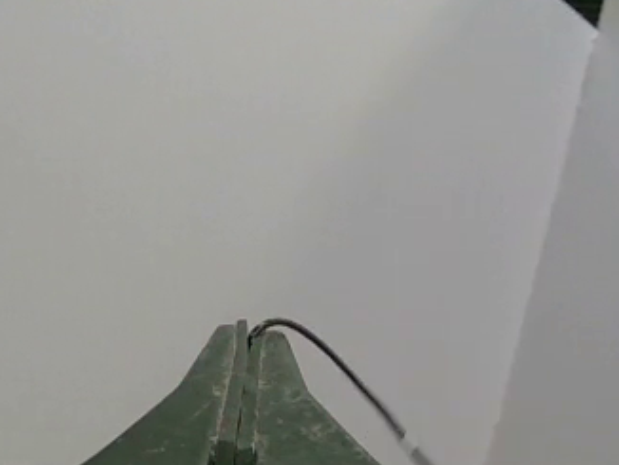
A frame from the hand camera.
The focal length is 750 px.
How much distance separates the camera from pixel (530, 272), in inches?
Roughly 23.1 in
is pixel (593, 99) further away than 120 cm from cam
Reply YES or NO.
NO
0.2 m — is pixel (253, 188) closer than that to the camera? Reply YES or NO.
NO
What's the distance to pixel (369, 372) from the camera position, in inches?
Roughly 18.3 in
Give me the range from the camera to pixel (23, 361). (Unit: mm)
Roughly 290 mm
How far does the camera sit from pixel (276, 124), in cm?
Roughly 37.0 cm
